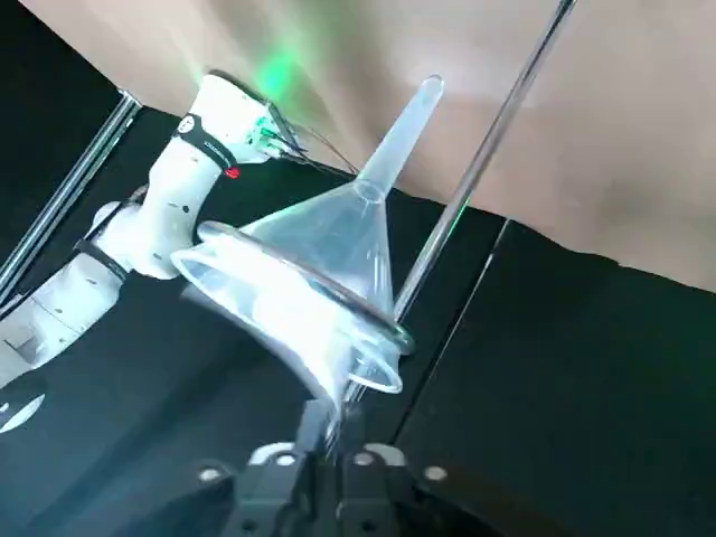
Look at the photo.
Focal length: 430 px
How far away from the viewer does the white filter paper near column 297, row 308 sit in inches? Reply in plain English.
Roughly 4.9 in from the viewpoint.
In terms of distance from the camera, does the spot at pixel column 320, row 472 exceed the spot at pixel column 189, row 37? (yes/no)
no
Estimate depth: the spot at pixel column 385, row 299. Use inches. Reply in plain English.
Its depth is about 5.7 in.
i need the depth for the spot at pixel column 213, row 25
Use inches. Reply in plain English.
Approximately 26.8 in.
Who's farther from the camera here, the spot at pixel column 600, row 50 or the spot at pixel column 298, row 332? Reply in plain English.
The farther one is the spot at pixel column 600, row 50.
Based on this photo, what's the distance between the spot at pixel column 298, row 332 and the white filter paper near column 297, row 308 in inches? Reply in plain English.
Straight line: 0.4 in.
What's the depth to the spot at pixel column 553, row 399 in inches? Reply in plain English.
Around 27.6 in.
